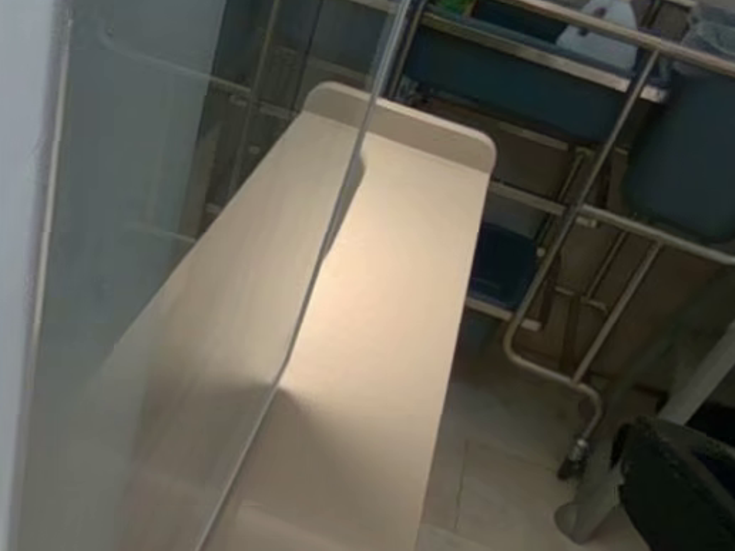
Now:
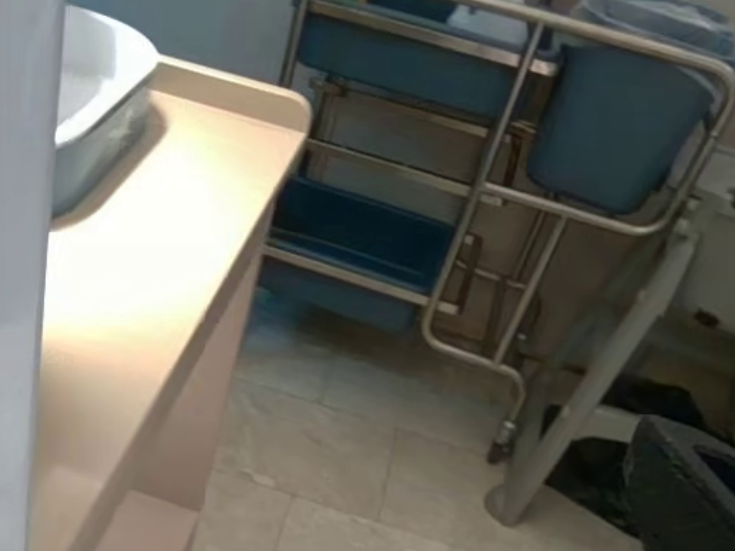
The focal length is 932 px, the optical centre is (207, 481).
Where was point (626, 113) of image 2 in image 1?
[732, 143]
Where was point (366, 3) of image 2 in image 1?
[472, 18]
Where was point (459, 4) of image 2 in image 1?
[570, 26]
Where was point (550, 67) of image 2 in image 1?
[660, 94]
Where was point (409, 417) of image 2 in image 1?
[480, 429]
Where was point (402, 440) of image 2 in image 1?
[474, 452]
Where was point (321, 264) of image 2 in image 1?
hidden
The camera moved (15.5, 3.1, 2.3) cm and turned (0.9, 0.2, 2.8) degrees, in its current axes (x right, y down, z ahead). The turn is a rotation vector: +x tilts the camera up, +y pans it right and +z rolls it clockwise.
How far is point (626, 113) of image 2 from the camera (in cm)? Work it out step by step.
Same point in image 1: (732, 143)
Lens distortion: small
Corrected for the turn = (732, 143) rotated by (-0.9, -0.2, -2.8) degrees = (708, 135)
Disparity in x = 708 − 626 = 82 px
Pixels from centre = 708 − 207 = 501 px
Depth = (focal length × move right − pixels from centre × move ahead) ÷ disparity = (932 × 15.5 − 501 × 2.3) ÷ 82 = (14446 − 1152.3) ÷ 82 = 13293.7 ÷ 82 = 162.1 cm
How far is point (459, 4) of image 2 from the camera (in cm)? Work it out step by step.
Same point in image 1: (570, 26)
Lens distortion: small
Corrected for the turn = (570, 26) rotated by (-0.9, -0.2, -2.8) degrees = (541, 28)
Disparity in x = 541 − 459 = 82 px
Pixels from centre = 541 − 207 = 334 px
Depth = (focal length × move right − pixels from centre × move ahead) ÷ disparity = (932 × 15.5 − 334 × 2.3) ÷ 82 = (14446 − 768.2) ÷ 82 = 13677.8 ÷ 82 = 166.8 cm
